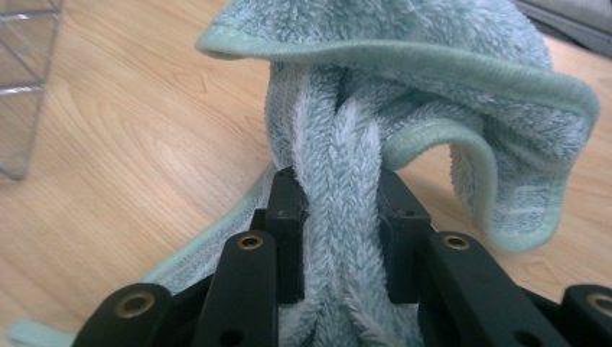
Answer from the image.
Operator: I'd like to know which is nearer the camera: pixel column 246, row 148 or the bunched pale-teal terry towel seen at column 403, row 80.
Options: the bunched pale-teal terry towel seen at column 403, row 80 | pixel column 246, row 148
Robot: the bunched pale-teal terry towel seen at column 403, row 80
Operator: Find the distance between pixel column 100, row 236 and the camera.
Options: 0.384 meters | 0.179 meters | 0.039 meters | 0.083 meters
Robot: 0.179 meters
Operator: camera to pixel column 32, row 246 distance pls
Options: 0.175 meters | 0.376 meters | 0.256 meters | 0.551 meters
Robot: 0.175 meters
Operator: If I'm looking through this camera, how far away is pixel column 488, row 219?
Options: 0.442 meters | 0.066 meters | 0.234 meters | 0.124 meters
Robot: 0.124 meters
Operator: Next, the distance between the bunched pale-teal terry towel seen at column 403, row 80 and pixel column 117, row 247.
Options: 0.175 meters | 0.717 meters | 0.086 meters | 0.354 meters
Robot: 0.175 meters
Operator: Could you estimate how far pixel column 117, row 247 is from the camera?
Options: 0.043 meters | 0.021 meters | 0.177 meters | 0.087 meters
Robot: 0.177 meters
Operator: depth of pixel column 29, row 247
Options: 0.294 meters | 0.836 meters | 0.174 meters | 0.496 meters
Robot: 0.174 meters
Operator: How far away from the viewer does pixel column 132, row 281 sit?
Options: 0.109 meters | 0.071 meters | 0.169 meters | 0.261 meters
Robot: 0.169 meters
